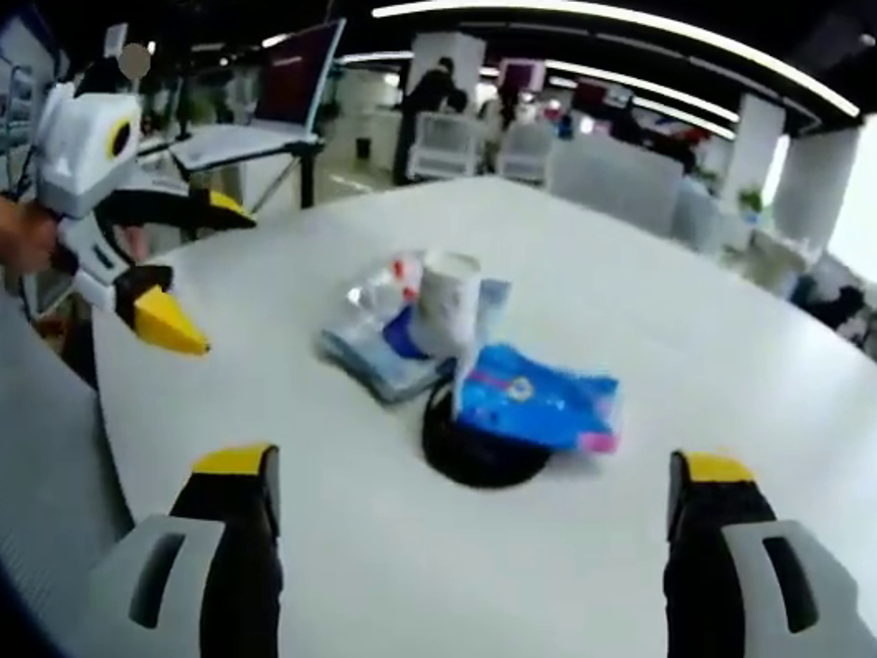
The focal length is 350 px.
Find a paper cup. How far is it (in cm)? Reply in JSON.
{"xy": [443, 321], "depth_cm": 30.9}
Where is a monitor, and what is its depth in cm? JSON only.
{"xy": [296, 68], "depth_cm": 55.4}
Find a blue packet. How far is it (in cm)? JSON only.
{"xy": [521, 399], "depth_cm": 25.9}
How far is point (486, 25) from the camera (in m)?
4.44
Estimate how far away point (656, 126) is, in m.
4.44
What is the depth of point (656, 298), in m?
0.55
